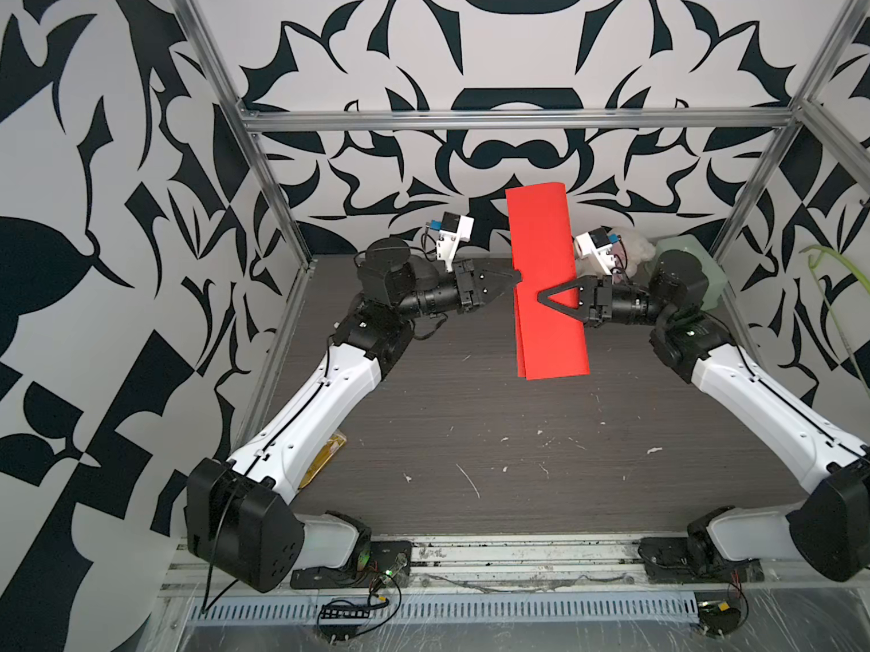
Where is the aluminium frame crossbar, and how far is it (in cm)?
(780, 118), 94.8 cm
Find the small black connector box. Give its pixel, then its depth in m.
(713, 616), 0.727 m
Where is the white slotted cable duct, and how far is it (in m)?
(623, 607), 0.718 m
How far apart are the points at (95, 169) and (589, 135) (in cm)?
88.7
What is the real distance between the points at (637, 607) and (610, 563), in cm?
7.2
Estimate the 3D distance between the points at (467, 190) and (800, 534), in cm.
91.5
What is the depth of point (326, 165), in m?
1.038
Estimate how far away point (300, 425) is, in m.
0.455
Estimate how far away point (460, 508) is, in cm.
82.3
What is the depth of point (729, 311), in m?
1.153
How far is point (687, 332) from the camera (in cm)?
58.5
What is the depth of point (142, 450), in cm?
69.5
